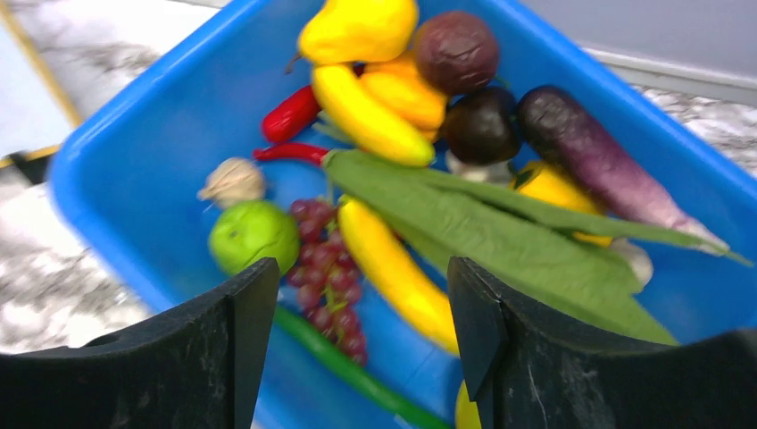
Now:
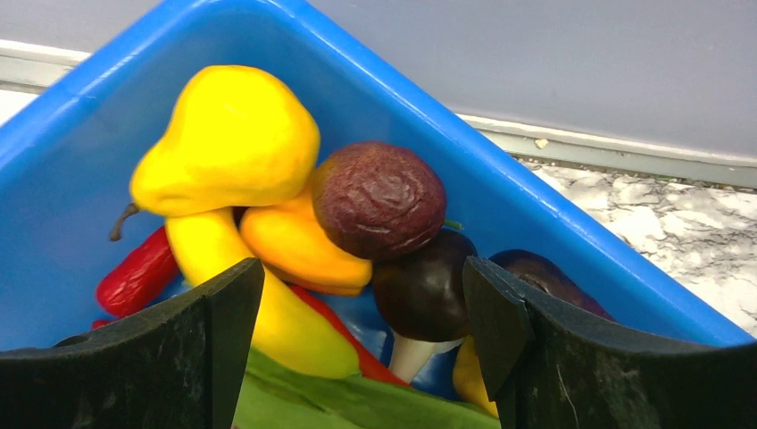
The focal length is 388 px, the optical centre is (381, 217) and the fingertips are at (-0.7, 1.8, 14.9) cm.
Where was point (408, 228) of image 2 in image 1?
[473, 62]
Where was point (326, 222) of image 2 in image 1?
[421, 58]
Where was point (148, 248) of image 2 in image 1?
[295, 97]
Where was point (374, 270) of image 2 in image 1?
[446, 114]
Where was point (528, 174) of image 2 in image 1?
[566, 42]
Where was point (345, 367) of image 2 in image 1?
[425, 154]
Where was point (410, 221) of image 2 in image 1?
[474, 58]
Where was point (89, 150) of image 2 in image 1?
[273, 17]
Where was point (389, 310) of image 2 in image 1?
[454, 141]
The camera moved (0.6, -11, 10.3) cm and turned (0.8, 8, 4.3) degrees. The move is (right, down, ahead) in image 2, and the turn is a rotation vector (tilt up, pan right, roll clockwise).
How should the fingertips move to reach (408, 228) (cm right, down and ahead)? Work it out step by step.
Same point in image 1: (473, 62)
Lens distortion: small
Without the rotation = (473, 62) rotated by (-0.8, -8, -4.3) degrees = (406, 67)
Shift in y = 67 - 228 = -161 px
Pixels from centre = 67 - 217 = -150 px
Depth = (focal length * move down - pixels from centre * move ahead) / shift = (388 * (-11) - (-150) * 10.3) / (-161) = (-4268 - (-1545)) / (-161) = -2723 / (-161) = 16.9 cm
Right of the camera = (x - centre x) * depth / focal length = (408 - 381) * 16.9 / 388 = 1.2 cm
Down from the camera = (y - centre y) * depth / focal length = (228 - 217) * 16.9 / 388 = 0.5 cm
Offset = (right, down, depth) - fingertips = (1.2, 0.5, 16.9) - (-0.7, 1.8, 14.9) = (1.9, -1.3, 2.0) cm
Between the fingers? no
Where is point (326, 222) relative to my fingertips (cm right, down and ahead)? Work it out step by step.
Same point in image 1: (421, 58)
Lens distortion: small
Without the rotation = (421, 58) rotated by (-0.8, -8, -4.3) degrees = (355, 64)
Shift in y = 64 - 222 = -158 px
Pixels from centre = 64 - 217 = -153 px
Depth = (focal length * move down - pixels from centre * move ahead) / shift = (388 * (-11) - (-153) * 10.3) / (-158) = (-4268 - (-1575.9)) / (-158) = -2692.1 / (-158) = 17.0 cm
Right of the camera = (x - centre x) * depth / focal length = (326 - 381) * 17.0 / 388 = -2.4 cm
Down from the camera = (y - centre y) * depth / focal length = (222 - 217) * 17.0 / 388 = 0.2 cm
Offset = (right, down, depth) - fingertips = (-2.4, 0.2, 17.0) - (-0.7, 1.8, 14.9) = (-1.7, -1.6, 2.1) cm
Between the fingers? no
